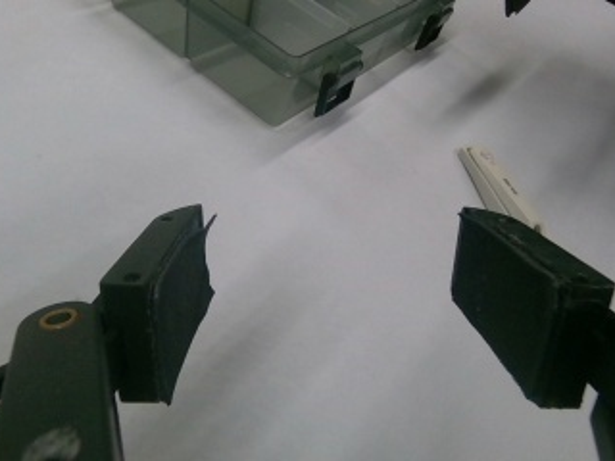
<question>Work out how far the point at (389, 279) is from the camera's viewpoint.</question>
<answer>18 cm</answer>
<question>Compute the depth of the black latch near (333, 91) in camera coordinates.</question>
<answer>20 cm</answer>
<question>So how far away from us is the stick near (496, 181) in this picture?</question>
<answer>21 cm</answer>
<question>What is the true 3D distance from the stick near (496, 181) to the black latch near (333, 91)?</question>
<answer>9 cm</answer>
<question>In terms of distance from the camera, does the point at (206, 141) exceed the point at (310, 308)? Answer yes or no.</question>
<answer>yes</answer>
